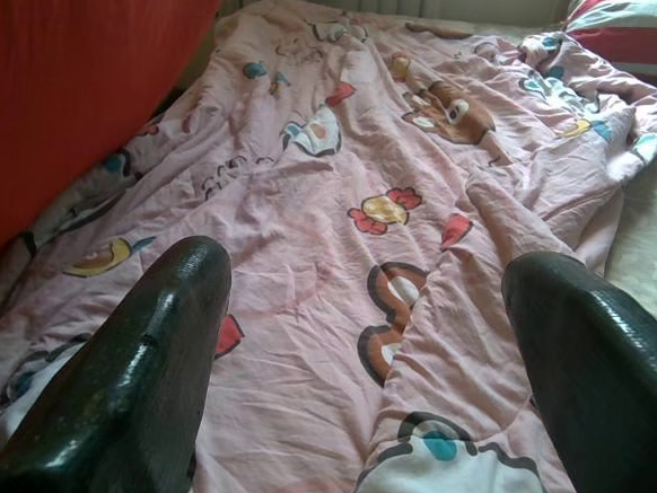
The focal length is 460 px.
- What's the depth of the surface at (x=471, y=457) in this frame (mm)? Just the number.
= 360
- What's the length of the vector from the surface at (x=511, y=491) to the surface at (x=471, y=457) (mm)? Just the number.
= 36
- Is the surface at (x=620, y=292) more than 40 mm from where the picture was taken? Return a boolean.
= true
